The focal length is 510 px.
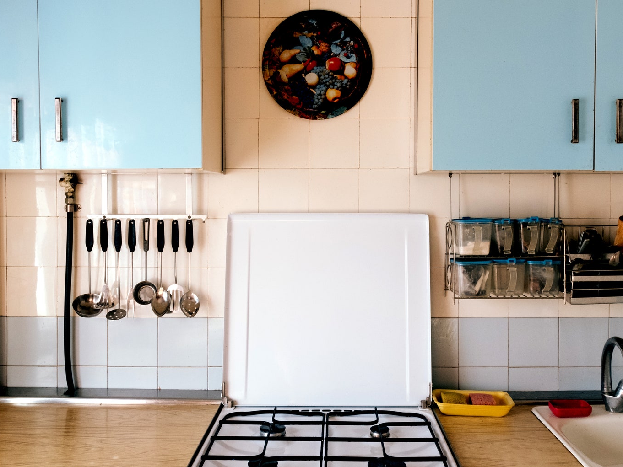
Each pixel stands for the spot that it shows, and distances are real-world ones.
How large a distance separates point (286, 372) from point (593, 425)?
100cm

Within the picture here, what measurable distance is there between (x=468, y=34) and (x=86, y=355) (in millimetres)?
1670

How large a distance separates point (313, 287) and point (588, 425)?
38.6 inches

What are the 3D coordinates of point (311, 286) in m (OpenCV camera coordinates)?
(0.00, 0.18, 1.76)

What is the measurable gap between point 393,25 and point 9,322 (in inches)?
68.7

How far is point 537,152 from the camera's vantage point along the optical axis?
4.85 ft

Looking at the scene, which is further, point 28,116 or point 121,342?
point 121,342

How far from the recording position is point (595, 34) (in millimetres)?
1472

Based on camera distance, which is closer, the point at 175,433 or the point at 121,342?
the point at 175,433

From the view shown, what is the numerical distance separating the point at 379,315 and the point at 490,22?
3.18ft

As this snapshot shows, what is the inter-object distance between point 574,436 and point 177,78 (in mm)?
1614

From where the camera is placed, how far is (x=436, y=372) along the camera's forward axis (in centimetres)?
184

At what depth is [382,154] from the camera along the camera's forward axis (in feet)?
5.97

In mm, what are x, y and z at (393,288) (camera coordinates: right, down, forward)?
(284, 189, 1758)

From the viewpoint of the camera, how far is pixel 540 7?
58.1 inches

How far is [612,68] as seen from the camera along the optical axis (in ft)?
4.83

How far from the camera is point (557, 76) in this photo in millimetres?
1478

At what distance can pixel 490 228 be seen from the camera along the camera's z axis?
169 cm

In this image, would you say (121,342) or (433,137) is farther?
(121,342)

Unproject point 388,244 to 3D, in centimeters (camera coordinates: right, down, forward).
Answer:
(27, 4, 177)

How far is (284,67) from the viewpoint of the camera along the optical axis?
1.80m
